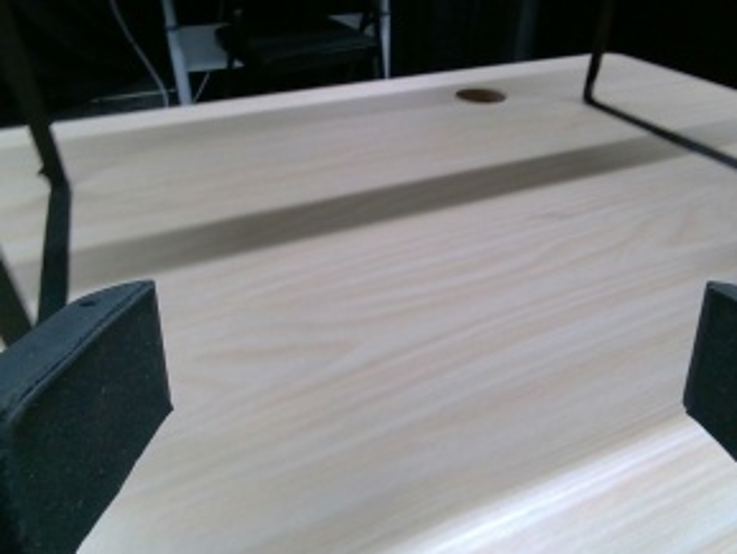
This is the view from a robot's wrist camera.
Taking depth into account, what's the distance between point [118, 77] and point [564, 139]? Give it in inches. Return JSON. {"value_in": 77.8}
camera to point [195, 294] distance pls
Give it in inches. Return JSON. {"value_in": 10.5}
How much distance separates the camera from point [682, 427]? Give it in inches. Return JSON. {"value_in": 7.9}
